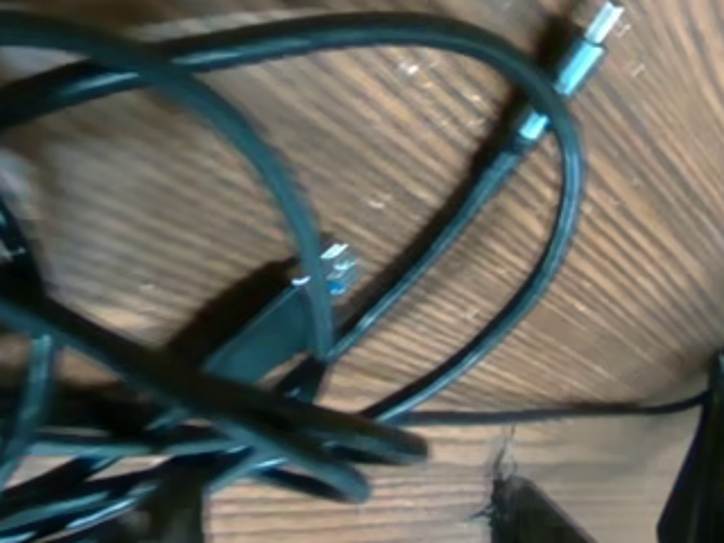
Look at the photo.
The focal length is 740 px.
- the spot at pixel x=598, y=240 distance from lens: 19.2 cm
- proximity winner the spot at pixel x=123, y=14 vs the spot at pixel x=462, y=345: The spot at pixel x=123, y=14
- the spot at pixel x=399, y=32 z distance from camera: 11.7 cm
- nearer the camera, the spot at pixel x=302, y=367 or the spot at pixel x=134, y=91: The spot at pixel x=134, y=91
